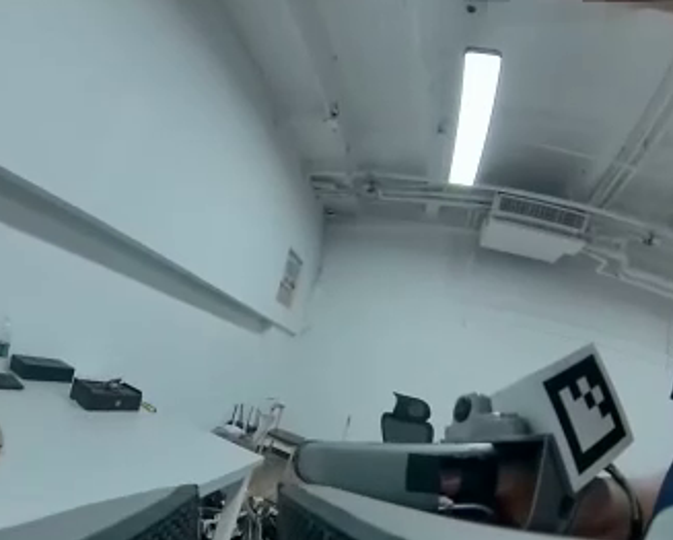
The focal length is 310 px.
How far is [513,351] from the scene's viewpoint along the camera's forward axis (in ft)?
10.15

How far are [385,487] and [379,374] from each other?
3259 millimetres

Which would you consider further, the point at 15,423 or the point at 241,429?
the point at 241,429

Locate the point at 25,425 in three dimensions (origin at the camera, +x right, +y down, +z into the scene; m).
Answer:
(-0.757, 0.369, 0.455)

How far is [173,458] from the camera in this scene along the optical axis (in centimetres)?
67.5

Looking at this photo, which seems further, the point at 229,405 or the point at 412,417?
the point at 229,405

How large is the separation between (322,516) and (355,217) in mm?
3880

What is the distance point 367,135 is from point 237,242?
153.5 centimetres

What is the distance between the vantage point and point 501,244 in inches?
127.82

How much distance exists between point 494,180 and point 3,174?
3506mm

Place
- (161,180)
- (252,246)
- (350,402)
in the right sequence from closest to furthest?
(161,180) < (252,246) < (350,402)

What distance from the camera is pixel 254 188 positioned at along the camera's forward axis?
225.9 cm

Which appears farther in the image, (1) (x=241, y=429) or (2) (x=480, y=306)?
(2) (x=480, y=306)

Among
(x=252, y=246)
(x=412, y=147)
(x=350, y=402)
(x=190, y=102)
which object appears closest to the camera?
(x=190, y=102)

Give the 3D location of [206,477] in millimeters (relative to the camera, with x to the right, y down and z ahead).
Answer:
(-315, 543, 649)

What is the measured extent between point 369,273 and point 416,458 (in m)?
3.52

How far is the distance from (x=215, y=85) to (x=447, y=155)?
197.7cm

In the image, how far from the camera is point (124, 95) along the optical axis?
1.12 meters

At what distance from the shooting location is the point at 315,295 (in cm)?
363.4

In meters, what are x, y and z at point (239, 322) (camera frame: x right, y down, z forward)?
(-0.790, 0.427, 2.471)

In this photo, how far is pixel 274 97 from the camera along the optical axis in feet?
7.83

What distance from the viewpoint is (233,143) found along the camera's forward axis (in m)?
1.96

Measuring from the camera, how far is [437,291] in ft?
11.27
